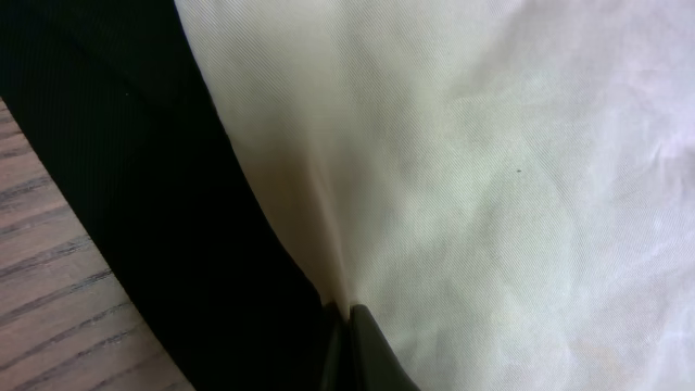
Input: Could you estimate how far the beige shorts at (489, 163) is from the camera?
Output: Its depth is about 12.7 cm.
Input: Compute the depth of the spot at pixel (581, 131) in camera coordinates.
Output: The depth is 13.6 cm.
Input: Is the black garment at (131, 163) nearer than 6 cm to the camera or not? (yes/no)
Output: No.
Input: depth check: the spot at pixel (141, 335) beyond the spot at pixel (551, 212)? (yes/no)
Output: No.
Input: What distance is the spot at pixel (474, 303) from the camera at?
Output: The depth is 12.6 cm.
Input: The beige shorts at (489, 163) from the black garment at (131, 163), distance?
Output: 11.7 cm
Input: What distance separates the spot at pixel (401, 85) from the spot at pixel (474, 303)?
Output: About 8.1 cm.
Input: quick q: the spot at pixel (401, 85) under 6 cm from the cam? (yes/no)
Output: No.
